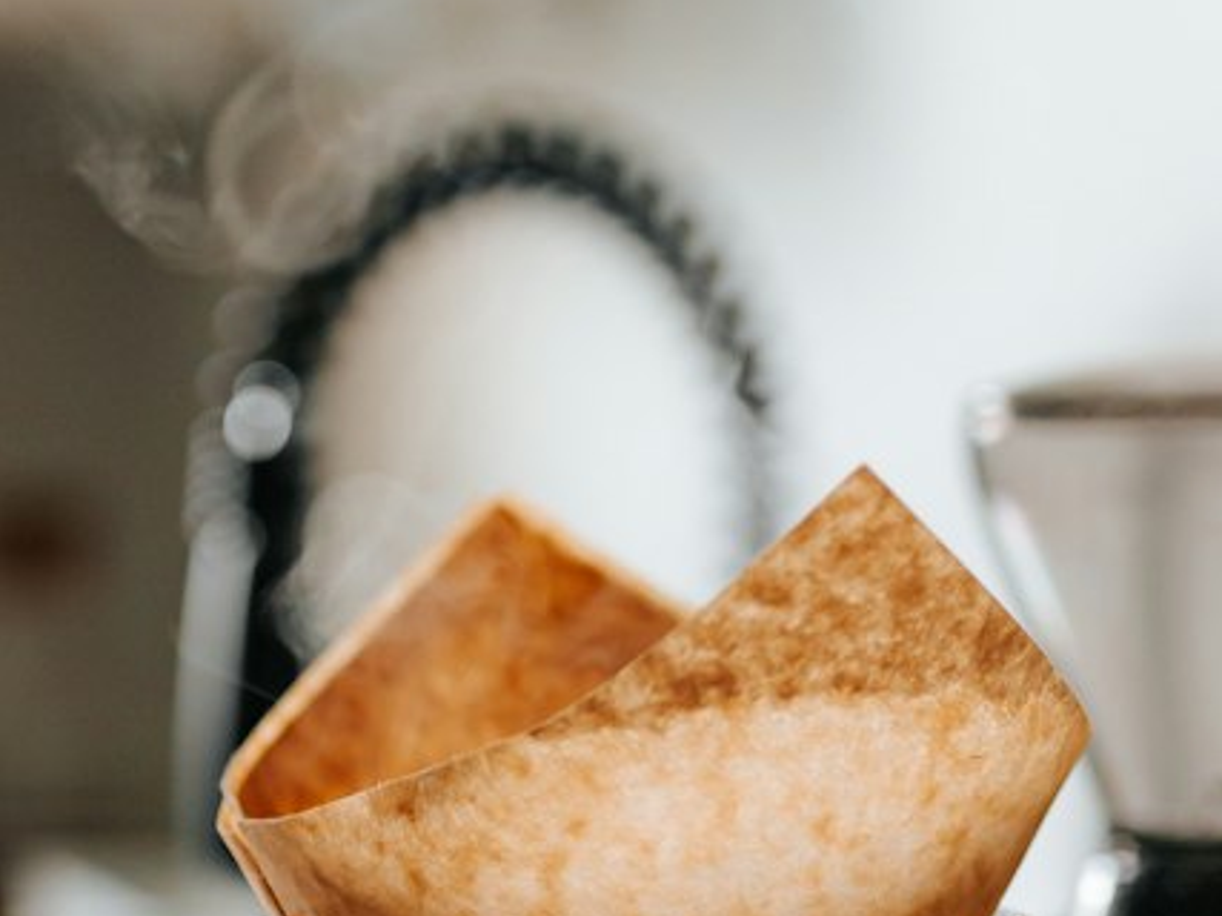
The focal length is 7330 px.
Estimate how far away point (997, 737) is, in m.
1.295
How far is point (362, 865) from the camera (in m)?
1.299
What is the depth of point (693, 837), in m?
1.278
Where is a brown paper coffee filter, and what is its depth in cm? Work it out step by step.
Position in the image: (671, 754)
Edge pixels: (236, 805), (1074, 711)
Size in the image = √((1074 - 236)² + (805 - 711)²) = 843 px
Real size ≈ 14.8 cm
Distance = focal length · real size / size in the image = 7330 · 14.8 / 843 = 128.7 cm
